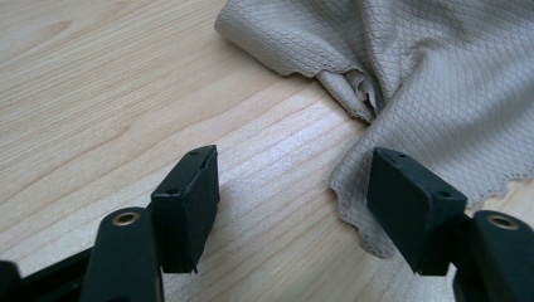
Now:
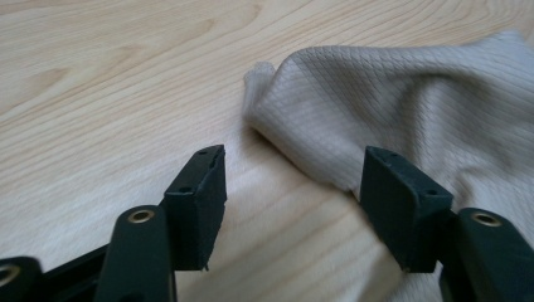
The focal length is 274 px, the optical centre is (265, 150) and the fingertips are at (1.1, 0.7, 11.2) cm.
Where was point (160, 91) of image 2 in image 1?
[149, 28]
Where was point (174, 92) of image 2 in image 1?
[160, 28]
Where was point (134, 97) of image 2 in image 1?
[126, 35]
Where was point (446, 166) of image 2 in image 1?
[402, 41]
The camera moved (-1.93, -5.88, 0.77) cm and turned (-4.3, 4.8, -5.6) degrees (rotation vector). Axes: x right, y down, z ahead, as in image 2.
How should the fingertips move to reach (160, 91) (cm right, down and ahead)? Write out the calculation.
Same point in image 1: (149, 28)
Lens distortion: small
Without the rotation = (149, 28) rotated by (4.3, -4.8, 5.6) degrees = (130, -16)
Disparity in y = -16 − 91 = -107 px
Pixels from centre = -16 − 150 = -166 px
Depth = (focal length × move down − pixels from centre × move ahead) ÷ disparity = (274 × (-5.88) − (-166) × 0.77) ÷ (-107) = (-1611.12 − (-127.82)) ÷ (-107) = -1483.3 ÷ (-107) = 13.9 cm
Right of the camera = (x − centre x) × depth ÷ focal length = (160 − 265) × 13.9 ÷ 274 = -5.3 cm
Down from the camera = (y − centre y) × depth ÷ focal length = (91 − 150) × 13.9 ÷ 274 = -3.0 cm
Offset = (right, down, depth) − fingertips = (-5.3, -3.0, 13.9) − (1.1, 0.7, 11.2) = (-6.4, -3.7, 2.7) cm
Between the fingers? no
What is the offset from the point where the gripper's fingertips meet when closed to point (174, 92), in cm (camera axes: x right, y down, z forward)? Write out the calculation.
Same point in image 1: (160, 28)
Lens distortion: small
Without the rotation = (160, 28) rotated by (4.3, -4.8, 5.6) degrees = (143, -14)
Disparity in y = -14 − 92 = -106 px
Pixels from centre = -14 − 150 = -164 px
Depth = (focal length × move down − pixels from centre × move ahead) ÷ disparity = (274 × (-5.88) − (-164) × 0.77) ÷ (-106) = (-1611.12 − (-126.28)) ÷ (-106) = -1484.84 ÷ (-106) = 14.0 cm
Right of the camera = (x − centre x) × depth ÷ focal length = (174 − 265) × 14.0 ÷ 274 = -4.6 cm
Down from the camera = (y − centre y) × depth ÷ focal length = (92 − 150) × 14.0 ÷ 274 = -3.0 cm
Offset = (right, down, depth) − fingertips = (-4.6, -3.0, 14.0) − (1.1, 0.7, 11.2) = (-5.7, -3.7, 2.8) cm
Between the fingers? no
